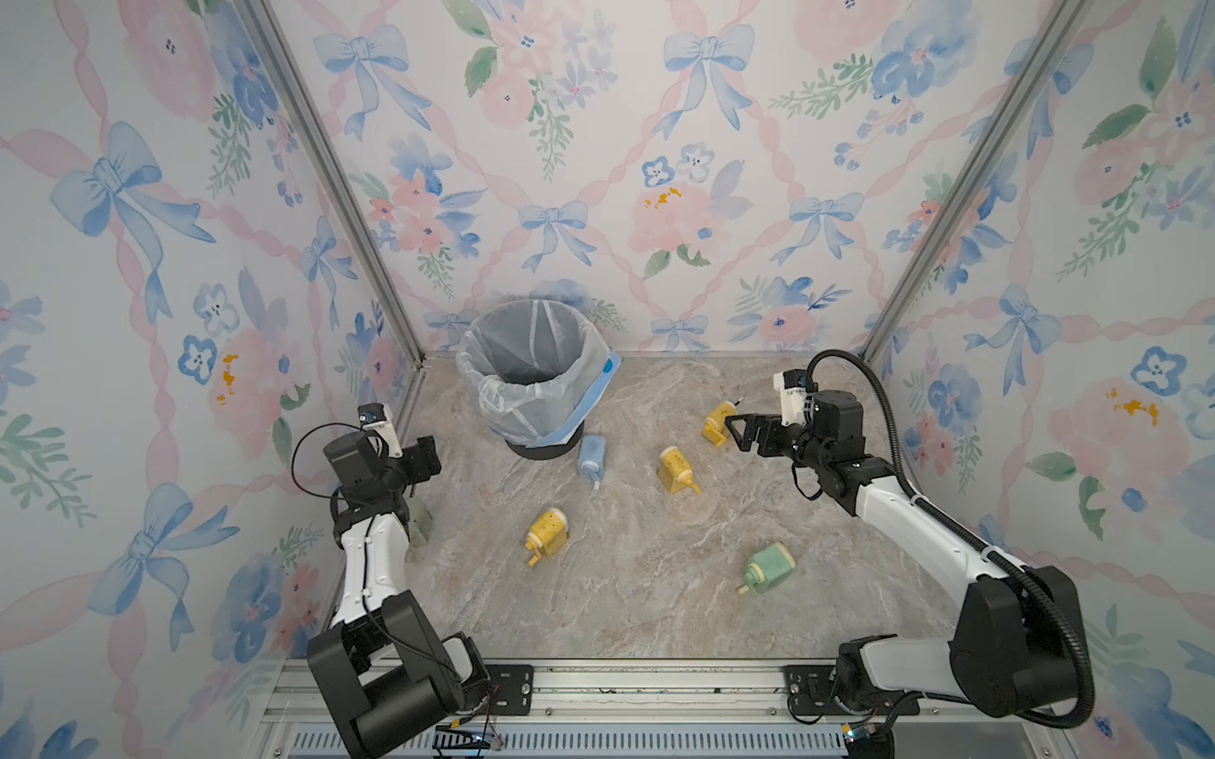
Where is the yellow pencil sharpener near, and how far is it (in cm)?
(548, 536), 84.8 cm
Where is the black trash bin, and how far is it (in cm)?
(535, 454), 103.4 cm
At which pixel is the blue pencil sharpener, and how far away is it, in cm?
(593, 450), 95.9 cm
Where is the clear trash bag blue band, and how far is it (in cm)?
(543, 366), 103.1 cm
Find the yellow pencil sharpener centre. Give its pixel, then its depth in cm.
(674, 470), 93.2 cm
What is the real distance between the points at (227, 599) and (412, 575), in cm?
28.0
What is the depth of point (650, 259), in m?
1.057
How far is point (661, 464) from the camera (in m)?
0.956
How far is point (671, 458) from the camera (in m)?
0.942
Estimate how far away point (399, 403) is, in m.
1.194
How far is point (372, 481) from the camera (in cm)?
64.2
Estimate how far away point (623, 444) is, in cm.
106.2
